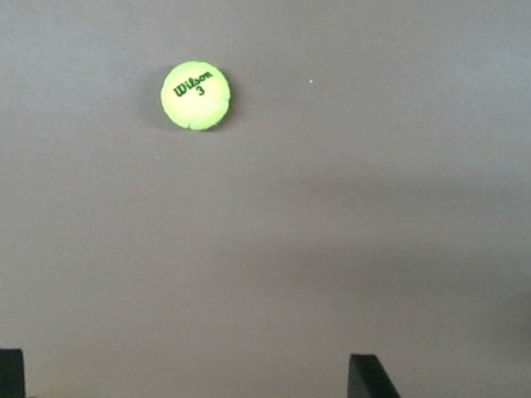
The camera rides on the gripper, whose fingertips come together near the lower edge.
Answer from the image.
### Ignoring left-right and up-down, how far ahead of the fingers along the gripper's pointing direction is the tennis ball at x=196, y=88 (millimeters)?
About 379 mm.

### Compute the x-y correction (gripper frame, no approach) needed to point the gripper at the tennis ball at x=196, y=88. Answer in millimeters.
Left by 15 mm and up by 114 mm.

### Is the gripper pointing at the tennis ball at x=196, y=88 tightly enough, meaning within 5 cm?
No.

